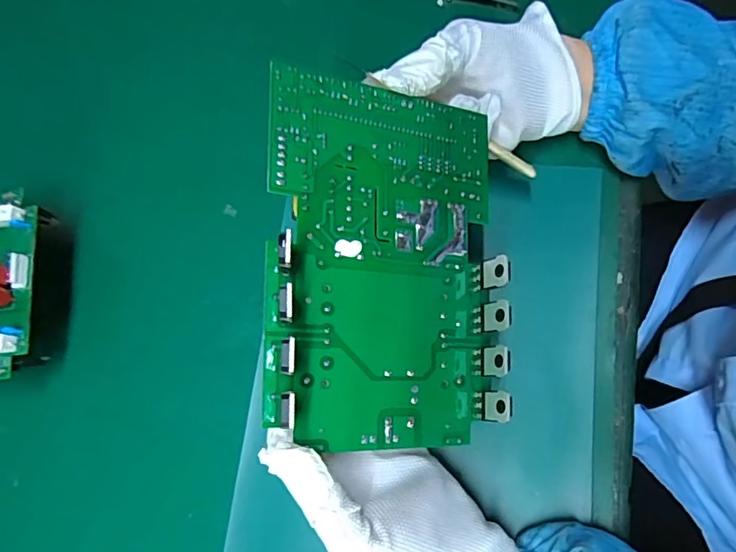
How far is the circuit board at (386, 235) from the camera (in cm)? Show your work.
Endpoints: (379, 87), (376, 449)
True span ≈ 17.2 cm
Span in pixels = √((379 − 376)² + (449 − 87)²) = 362 px
Focal length ≈ 530 px
Depth = focal length × true span / span in pixels = 530 × 17.2 / 362 = 25.2 cm
